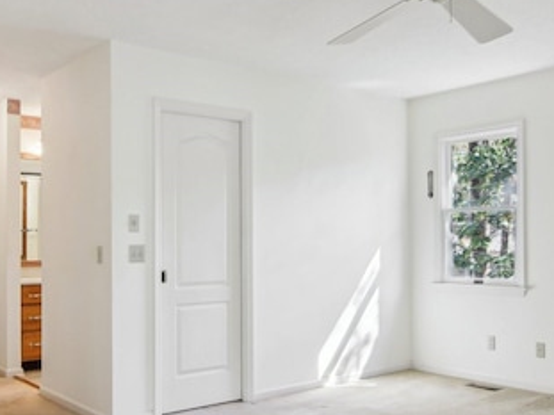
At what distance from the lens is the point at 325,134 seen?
18.2 feet

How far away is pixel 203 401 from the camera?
4.69 metres

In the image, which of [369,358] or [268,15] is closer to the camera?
[268,15]

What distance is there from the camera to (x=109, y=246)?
425 centimetres

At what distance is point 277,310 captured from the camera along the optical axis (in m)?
5.10

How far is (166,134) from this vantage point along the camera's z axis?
180 inches

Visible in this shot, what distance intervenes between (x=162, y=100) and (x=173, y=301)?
4.58 ft

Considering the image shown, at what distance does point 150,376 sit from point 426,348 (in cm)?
277

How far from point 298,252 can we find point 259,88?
1.33 m

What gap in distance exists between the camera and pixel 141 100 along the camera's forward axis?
4.42 m

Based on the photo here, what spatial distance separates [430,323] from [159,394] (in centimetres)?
272

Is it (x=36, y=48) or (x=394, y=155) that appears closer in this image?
(x=36, y=48)

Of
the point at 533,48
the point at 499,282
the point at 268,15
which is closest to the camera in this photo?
the point at 268,15

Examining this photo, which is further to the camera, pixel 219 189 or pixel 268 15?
pixel 219 189

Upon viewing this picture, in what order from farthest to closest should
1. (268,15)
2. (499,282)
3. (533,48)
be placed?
(499,282)
(533,48)
(268,15)

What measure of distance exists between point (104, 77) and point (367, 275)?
9.29ft

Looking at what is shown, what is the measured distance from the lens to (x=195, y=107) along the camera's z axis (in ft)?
15.4

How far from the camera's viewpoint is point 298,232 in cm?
529

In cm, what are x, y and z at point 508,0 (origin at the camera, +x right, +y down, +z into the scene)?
(127, -114, 368)

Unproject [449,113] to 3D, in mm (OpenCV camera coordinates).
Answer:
(1524, -834, 5897)

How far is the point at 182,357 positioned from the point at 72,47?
2261 mm

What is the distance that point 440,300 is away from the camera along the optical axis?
19.4ft

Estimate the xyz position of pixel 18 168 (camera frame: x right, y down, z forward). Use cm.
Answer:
(-236, -36, 592)
